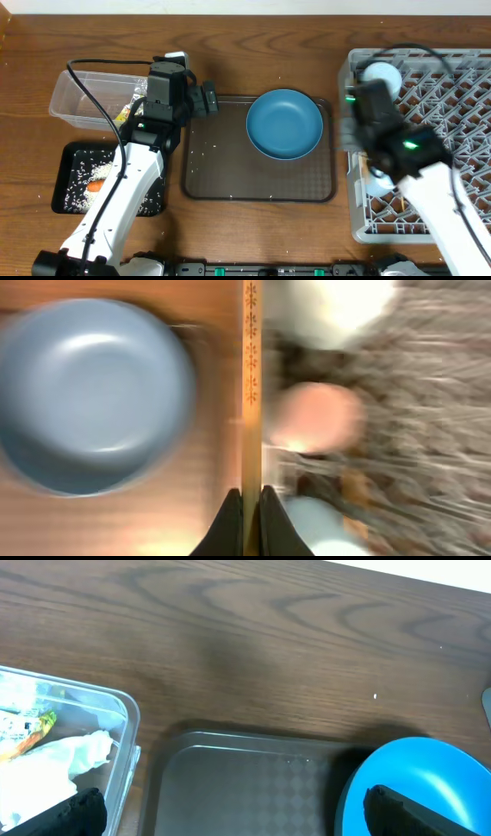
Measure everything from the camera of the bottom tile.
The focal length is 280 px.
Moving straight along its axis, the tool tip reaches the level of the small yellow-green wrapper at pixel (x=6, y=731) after 115 mm.
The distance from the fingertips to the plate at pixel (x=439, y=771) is 314 mm.
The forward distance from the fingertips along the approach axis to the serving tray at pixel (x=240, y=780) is 148 mm.
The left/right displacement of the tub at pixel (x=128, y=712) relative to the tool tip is 70 mm left.
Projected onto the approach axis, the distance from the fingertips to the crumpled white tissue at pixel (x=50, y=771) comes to 110 mm.
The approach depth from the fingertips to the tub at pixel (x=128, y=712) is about 95 mm.
